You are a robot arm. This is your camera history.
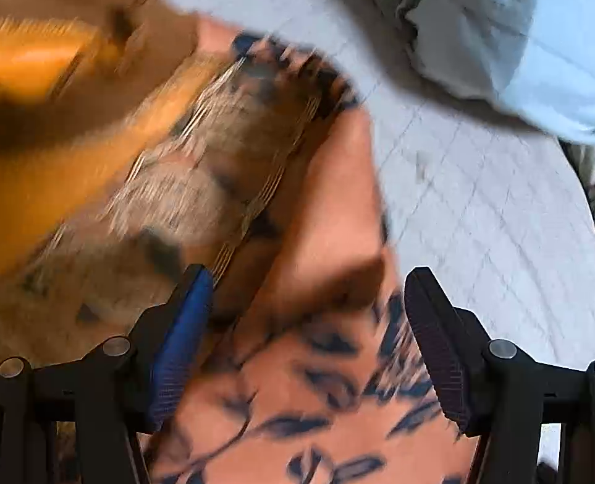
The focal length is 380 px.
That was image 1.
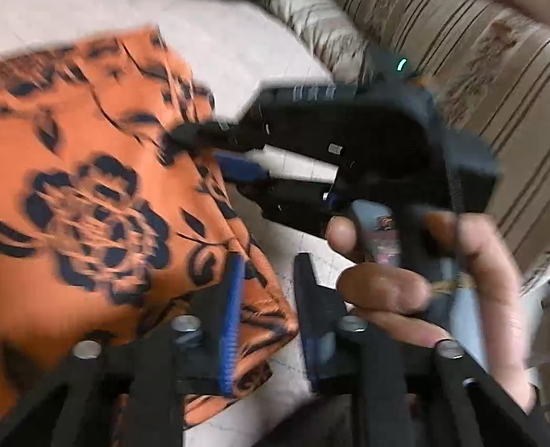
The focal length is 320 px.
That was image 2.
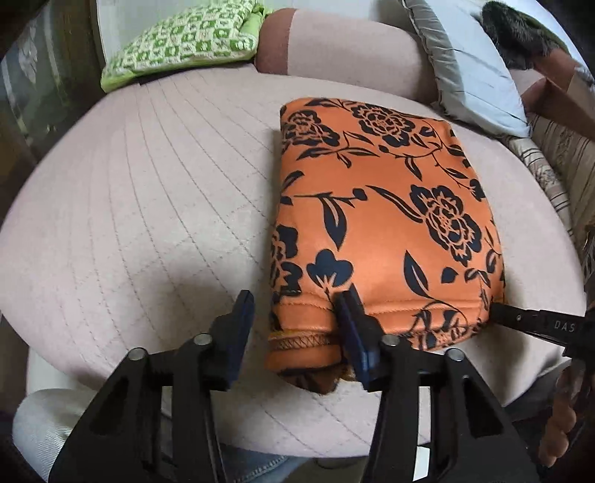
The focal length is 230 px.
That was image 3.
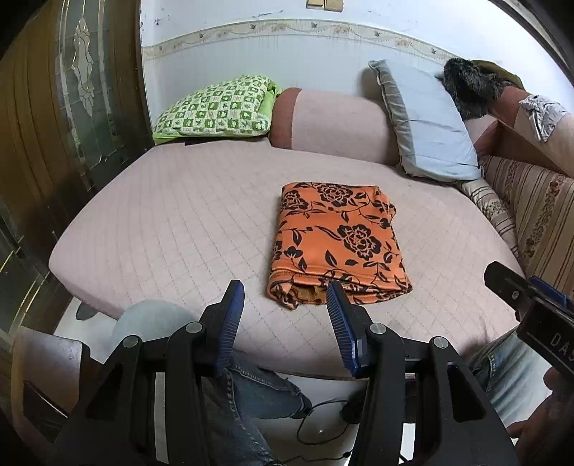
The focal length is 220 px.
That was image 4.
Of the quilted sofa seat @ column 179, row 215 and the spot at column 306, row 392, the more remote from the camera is the spot at column 306, row 392.
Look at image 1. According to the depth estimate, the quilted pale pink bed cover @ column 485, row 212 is 257 millimetres from the camera.
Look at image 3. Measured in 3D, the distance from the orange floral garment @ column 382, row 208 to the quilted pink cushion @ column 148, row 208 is 236 millimetres.
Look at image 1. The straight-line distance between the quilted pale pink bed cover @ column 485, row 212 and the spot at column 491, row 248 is 27 millimetres.
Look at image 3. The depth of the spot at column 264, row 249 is 198 millimetres.
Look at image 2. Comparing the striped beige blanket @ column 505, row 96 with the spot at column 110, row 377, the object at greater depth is the striped beige blanket @ column 505, row 96.
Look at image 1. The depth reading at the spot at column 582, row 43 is 185 millimetres.
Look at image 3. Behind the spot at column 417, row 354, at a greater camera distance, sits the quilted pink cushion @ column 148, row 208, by 147 millimetres.
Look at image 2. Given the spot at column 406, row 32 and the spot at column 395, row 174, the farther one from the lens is the spot at column 406, row 32.
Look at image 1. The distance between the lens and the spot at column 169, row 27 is 139 millimetres.
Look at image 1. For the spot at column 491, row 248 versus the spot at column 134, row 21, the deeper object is the spot at column 491, row 248.
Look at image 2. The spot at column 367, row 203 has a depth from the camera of 173 millimetres.
